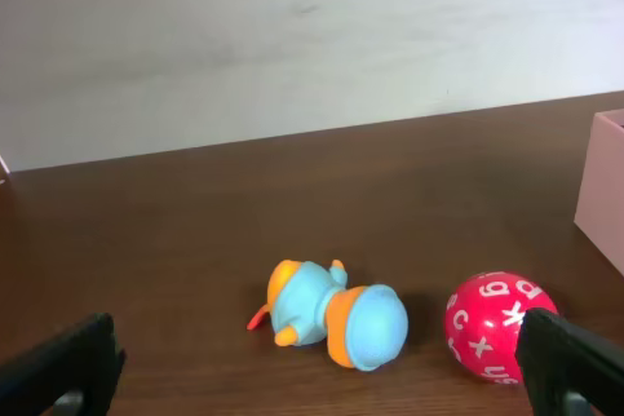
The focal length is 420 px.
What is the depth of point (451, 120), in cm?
58.6
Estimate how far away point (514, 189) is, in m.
0.423
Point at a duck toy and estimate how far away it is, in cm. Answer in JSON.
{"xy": [357, 317], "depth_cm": 25.5}
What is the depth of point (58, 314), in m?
0.365
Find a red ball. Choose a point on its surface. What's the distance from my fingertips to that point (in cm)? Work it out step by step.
Where the fingertips would meet: at (319, 333), depth ≈ 9.5 cm
Red ball: at (490, 304), depth ≈ 23.2 cm
Forward = object depth − fingertip depth = 23.2 − 9.5 = 13.7 cm
Right of the fingertips ≈ 9.4 cm
Down from the fingertips ≈ 3.3 cm
Total distance = √(forward² + right² + down²) = √(13.7² + 9.4² + 3.3²) = 16.9 cm
